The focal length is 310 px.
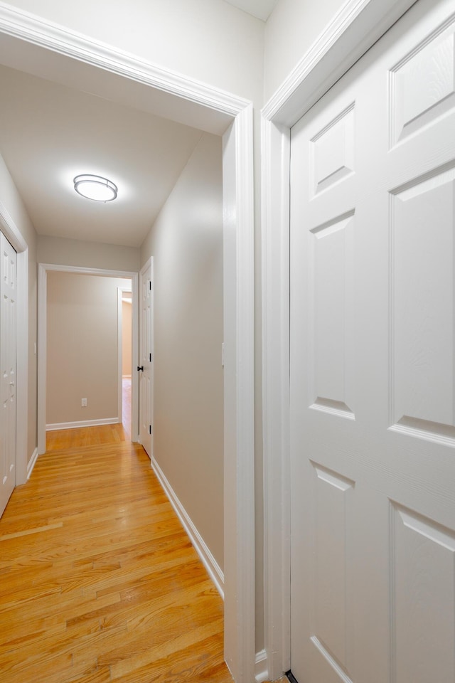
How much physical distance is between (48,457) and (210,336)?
2944mm

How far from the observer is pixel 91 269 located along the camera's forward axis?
3.83 meters

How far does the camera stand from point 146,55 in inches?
39.7

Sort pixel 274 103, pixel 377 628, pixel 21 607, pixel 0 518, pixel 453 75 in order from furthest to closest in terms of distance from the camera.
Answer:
pixel 0 518, pixel 21 607, pixel 274 103, pixel 377 628, pixel 453 75

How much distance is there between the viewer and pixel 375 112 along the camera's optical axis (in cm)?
81

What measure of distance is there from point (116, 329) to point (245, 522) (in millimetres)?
4450

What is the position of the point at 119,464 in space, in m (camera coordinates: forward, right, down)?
(3.29, -1.14, 1.31)

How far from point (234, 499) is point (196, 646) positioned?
2.34 feet

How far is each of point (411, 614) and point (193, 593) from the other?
47.6 inches

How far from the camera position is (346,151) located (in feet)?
2.98

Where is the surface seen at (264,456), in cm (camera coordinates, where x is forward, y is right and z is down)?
(113, 13, 42)

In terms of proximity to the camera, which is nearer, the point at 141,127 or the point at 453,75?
the point at 453,75

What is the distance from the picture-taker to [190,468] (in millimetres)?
2066

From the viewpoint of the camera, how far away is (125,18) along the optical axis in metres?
0.99

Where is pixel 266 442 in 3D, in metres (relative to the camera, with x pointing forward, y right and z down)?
(1.12, 0.14, 0.36)

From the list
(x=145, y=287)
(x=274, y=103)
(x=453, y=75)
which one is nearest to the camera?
(x=453, y=75)

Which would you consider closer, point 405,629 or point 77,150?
point 405,629

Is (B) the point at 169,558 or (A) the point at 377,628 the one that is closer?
(A) the point at 377,628

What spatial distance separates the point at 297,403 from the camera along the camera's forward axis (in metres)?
1.11

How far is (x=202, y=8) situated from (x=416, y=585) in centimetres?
189

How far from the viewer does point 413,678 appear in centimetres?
74

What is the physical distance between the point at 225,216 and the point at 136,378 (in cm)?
323

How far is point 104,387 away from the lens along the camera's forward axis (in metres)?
4.95
